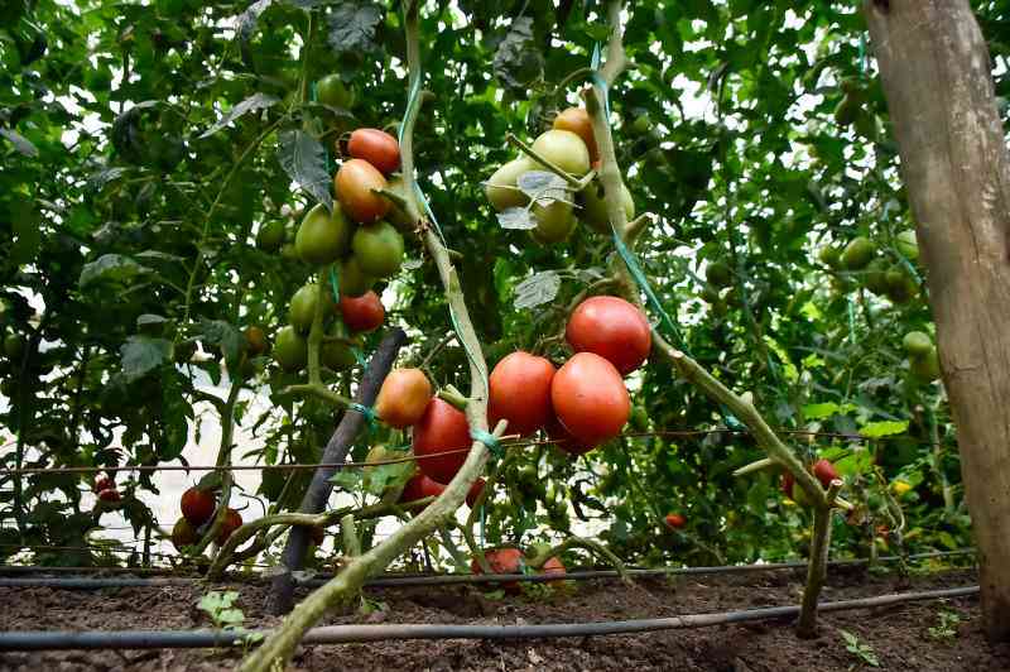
please estimate depth for the tomato leaf at (x=306, y=164)
I need it in inches. Leave out the unit.
Answer:
36.6
I'm curious how wide the green tomato at (x=322, y=235) is. I need it in inches. Leave out the unit.
Answer:
2.0
Find the true width of the red tomato at (x=590, y=398). I need it in inches. Leave out the unit.
Answer:
2.7
The cluster of tomatoes at (x=347, y=250): how wide? I need it in inches. Leave out the unit.
Answer:
4.1
Give me the depth of the red tomato at (x=590, y=398). I need it in inches. Leave out the unit.
Answer:
29.4
length the cluster of tomatoes at (x=347, y=250) please
I need it in inches. Leave out the unit.
Answer:
9.5
